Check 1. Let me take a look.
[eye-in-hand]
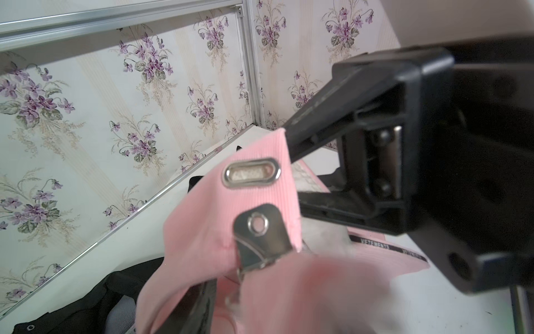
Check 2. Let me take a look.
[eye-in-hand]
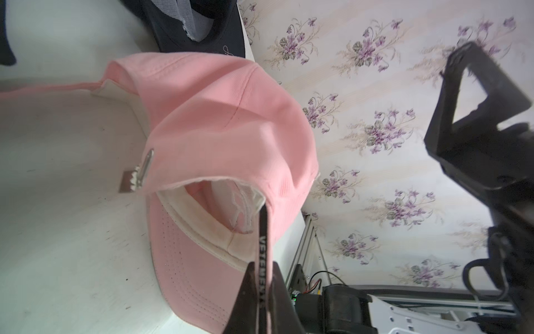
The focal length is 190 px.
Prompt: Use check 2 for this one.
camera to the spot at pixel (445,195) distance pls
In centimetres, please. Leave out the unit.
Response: 52.8

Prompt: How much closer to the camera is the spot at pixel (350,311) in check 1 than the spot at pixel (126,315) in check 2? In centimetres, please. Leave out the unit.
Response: 6.9

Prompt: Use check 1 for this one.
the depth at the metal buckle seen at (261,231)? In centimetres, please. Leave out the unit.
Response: 6.0

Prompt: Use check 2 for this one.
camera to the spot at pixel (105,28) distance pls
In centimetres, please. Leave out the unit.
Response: 19.7

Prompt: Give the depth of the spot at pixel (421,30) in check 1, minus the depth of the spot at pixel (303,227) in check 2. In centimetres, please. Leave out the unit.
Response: -52.0

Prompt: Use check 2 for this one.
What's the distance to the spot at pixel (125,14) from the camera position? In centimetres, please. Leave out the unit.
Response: 22.1

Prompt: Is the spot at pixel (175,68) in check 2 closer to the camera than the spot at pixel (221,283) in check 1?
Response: No.

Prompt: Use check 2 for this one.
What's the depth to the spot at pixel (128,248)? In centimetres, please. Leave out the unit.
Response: 17.2

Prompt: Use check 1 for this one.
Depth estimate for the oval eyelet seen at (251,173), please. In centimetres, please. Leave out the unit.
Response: 7.1

